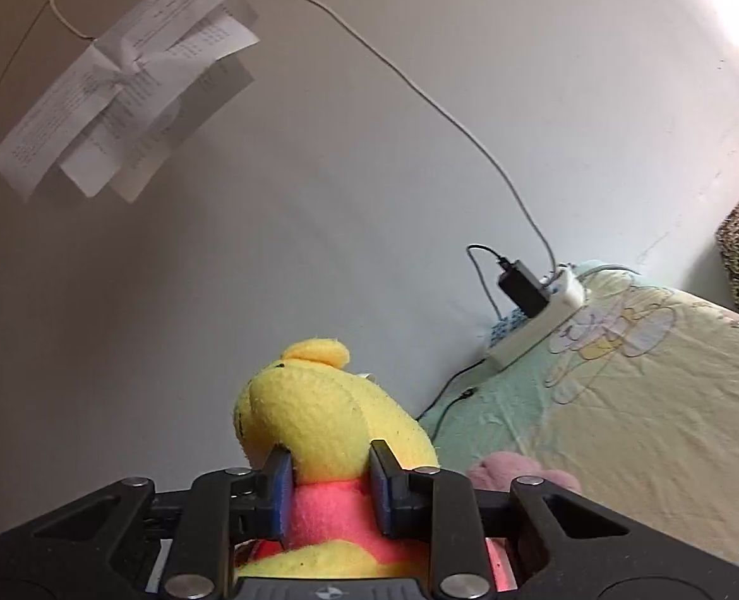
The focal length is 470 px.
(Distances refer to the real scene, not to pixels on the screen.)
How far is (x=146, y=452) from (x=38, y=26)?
105.1 centimetres

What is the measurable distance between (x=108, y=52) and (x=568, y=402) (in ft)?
2.21

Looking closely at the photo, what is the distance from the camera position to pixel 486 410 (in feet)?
1.87

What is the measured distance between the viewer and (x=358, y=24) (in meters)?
0.70

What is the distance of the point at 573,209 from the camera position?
0.70 metres

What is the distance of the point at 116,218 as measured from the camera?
2.663 ft

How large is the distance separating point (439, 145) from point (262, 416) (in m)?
0.67

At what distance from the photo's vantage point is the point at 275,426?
4.74 inches

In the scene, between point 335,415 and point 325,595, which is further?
point 335,415

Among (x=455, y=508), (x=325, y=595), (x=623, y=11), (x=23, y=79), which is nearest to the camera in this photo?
(x=325, y=595)

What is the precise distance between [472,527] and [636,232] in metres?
0.77

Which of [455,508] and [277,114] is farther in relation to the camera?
[277,114]

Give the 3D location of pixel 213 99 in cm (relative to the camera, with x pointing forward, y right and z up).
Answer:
(57.4, -20.6, 27.6)

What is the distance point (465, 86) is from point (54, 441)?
117.6cm

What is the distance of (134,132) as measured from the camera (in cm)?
48.5

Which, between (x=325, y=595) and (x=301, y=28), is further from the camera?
(x=301, y=28)

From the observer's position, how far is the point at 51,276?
853 millimetres

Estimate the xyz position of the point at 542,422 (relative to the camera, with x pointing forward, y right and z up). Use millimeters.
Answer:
(431, 172, -117)

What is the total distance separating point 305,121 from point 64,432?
884 mm

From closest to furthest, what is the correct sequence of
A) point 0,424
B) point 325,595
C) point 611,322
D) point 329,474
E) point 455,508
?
1. point 325,595
2. point 455,508
3. point 329,474
4. point 611,322
5. point 0,424

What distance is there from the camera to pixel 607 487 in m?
0.27

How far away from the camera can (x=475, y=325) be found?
75.6cm

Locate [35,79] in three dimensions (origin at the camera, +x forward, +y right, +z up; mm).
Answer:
(791, -747, 529)
